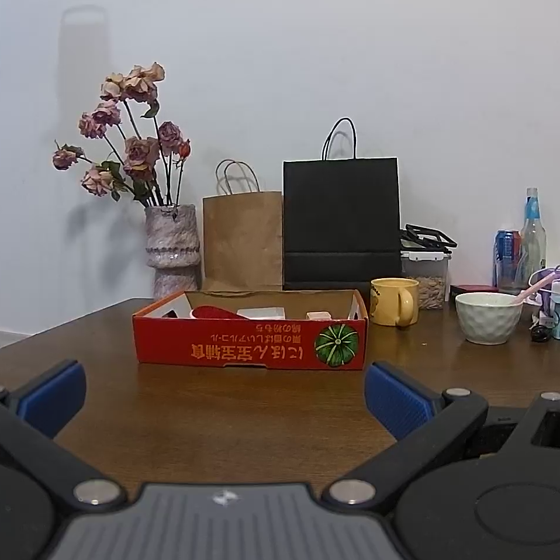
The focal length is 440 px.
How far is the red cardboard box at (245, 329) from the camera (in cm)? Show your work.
Physical size ~ 32.5 cm
Endpoints: (134, 329), (366, 329)
Size in pixels = 366 - 134 = 232 px
Depth = focal length * physical size / size in pixels = 440 * 32.5 / 232 = 61.6 cm
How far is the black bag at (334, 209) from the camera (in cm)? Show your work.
Physical size ~ 25.3 cm
Endpoints: (283, 210), (399, 208)
Size in pixels = sqrt((399 - 283)**2 + (210 - 208)**2) = 116 px
Depth = focal length * physical size / size in pixels = 440 * 25.3 / 116 = 96.0 cm
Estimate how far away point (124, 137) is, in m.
1.147
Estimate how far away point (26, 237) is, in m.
1.317
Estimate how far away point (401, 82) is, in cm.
93.0
